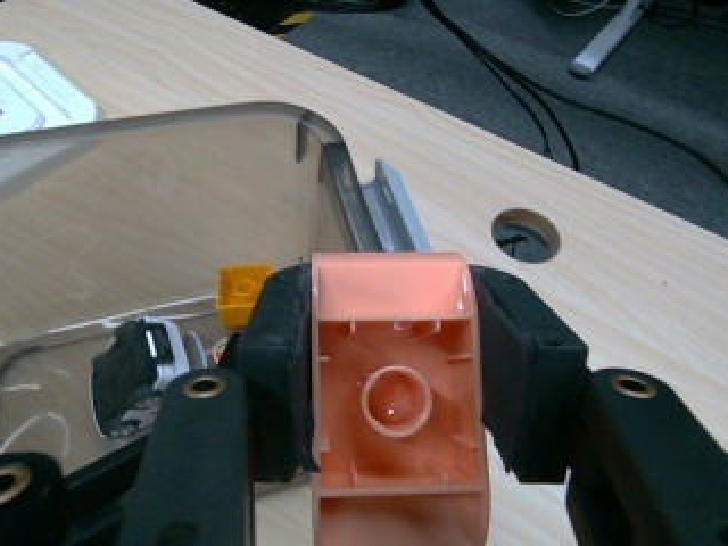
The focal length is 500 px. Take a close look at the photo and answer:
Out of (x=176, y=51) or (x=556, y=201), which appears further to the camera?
(x=176, y=51)

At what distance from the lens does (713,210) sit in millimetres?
1282

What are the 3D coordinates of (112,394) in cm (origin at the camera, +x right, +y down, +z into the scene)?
(-12.6, 6.1, 24.3)

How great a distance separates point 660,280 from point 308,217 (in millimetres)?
254

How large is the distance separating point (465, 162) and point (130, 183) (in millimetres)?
257

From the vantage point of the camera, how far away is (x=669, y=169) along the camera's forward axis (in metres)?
1.35

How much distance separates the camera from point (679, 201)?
129.0 centimetres

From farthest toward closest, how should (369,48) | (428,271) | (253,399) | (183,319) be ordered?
(369,48) > (183,319) > (428,271) > (253,399)

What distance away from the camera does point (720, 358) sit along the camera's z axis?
31.6 cm

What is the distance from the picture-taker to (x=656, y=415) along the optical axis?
0.06 meters

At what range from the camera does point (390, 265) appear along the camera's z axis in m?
0.10

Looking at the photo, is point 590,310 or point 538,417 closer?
point 538,417

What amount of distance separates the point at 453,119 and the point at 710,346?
0.25 metres

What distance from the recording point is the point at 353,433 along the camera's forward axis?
0.297ft

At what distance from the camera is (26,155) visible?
0.674ft

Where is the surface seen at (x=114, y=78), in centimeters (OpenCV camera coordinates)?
(-21.9, -17.1, 42.4)

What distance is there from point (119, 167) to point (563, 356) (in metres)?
0.21

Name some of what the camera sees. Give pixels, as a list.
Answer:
- clear wall (94,228)
